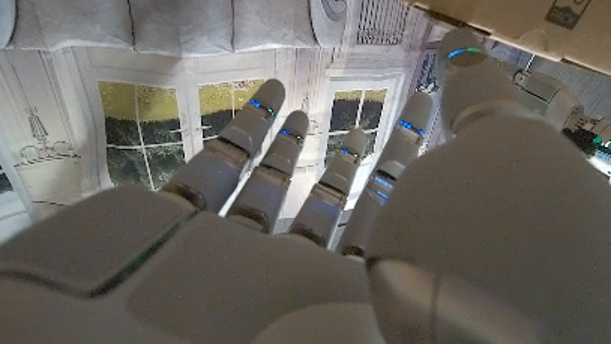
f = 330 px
The distance between the lens and the surface at column 341, row 6 is 74.9 centimeters.
The distance between the lens and the surface at column 170, row 93 is 71.9 centimeters.
The distance between the lens and the surface at column 90, row 96 is 73.4 centimeters.
The distance between the lens and the surface at column 601, row 138 is 36.8 centimeters.
The distance between the lens and the surface at column 92, row 41 is 67.5 centimeters.
